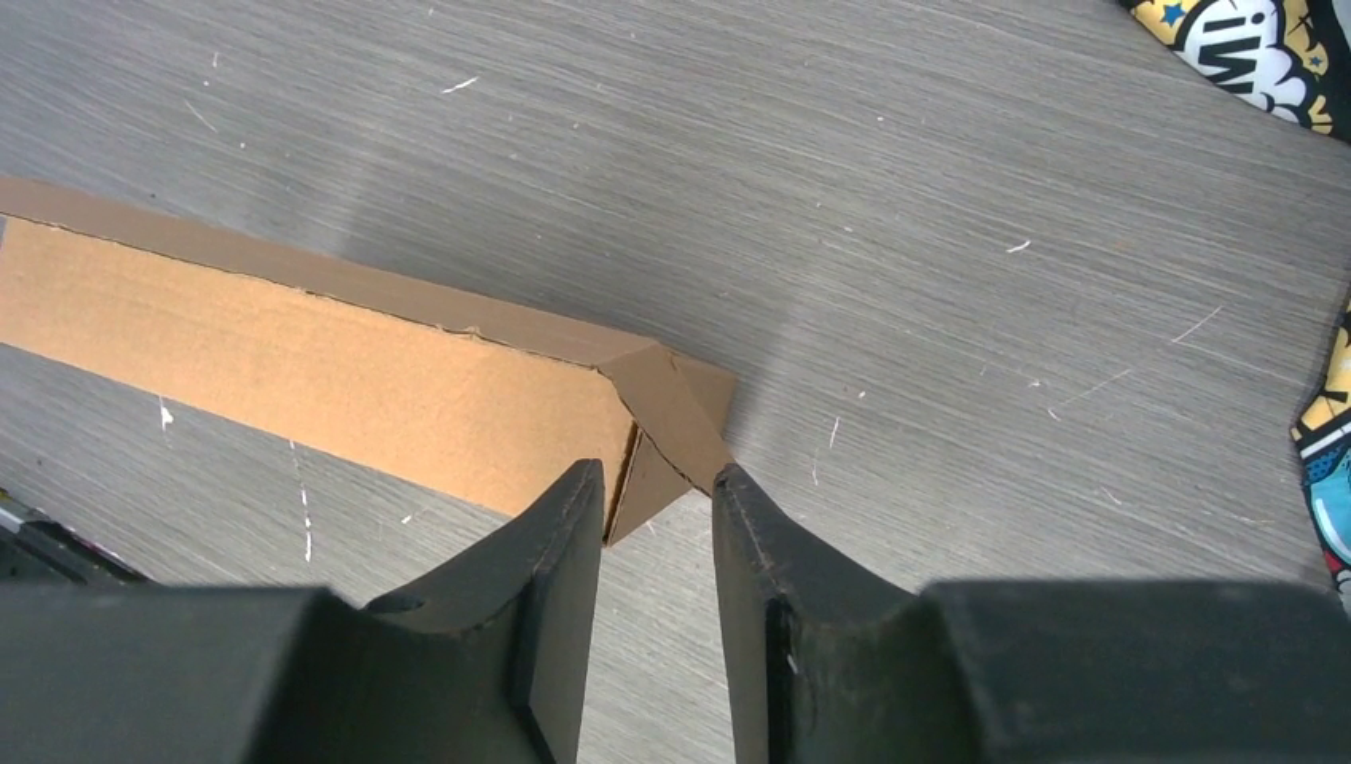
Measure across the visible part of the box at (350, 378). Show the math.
Actual size ≈ 6.8 cm
Endpoints: (331, 452), (378, 270)
Size in the image = √((378 - 331)² + (452 - 270)²) = 188 px
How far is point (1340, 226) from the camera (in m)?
0.331
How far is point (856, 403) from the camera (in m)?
0.370
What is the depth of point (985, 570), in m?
0.352
